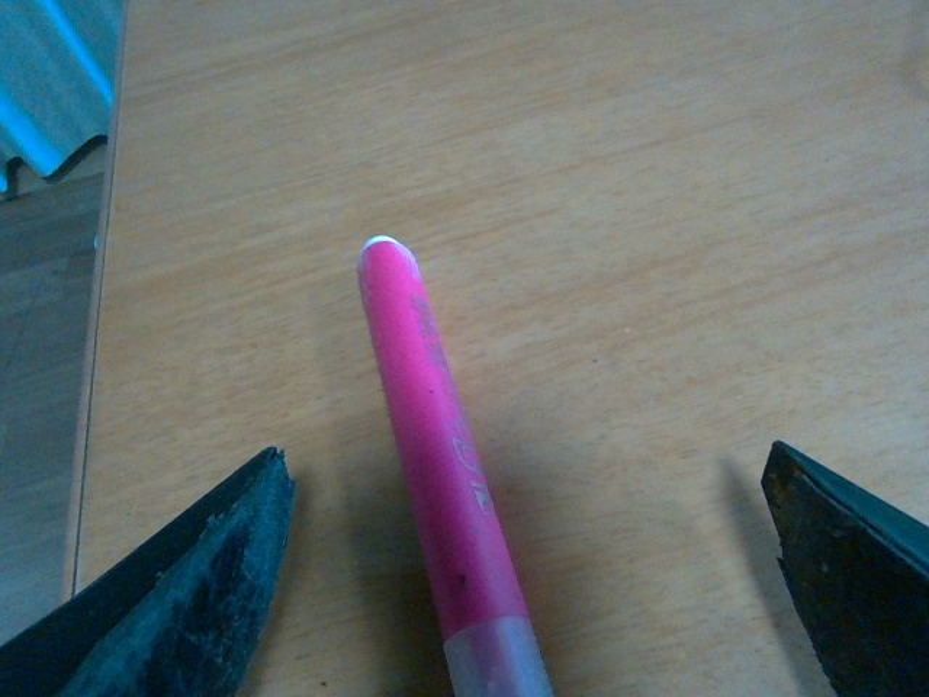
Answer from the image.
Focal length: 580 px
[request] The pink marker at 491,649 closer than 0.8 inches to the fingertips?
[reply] no
